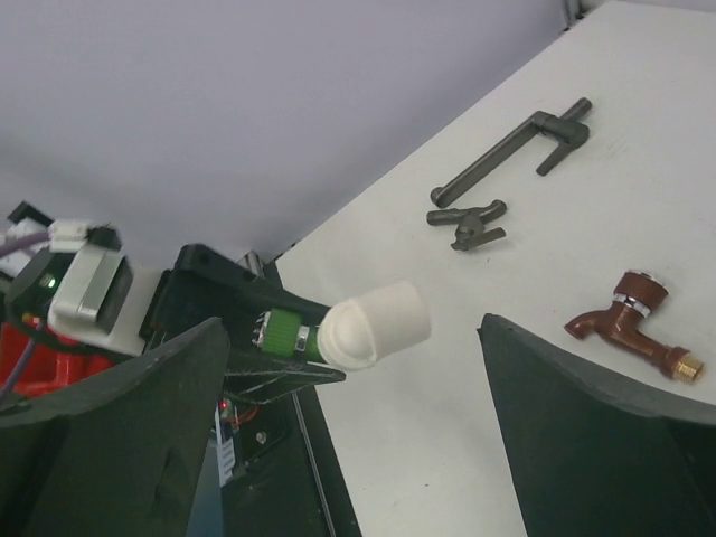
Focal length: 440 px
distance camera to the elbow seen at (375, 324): 0.206 m
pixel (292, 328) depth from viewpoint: 0.296 m
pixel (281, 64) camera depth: 0.662 m
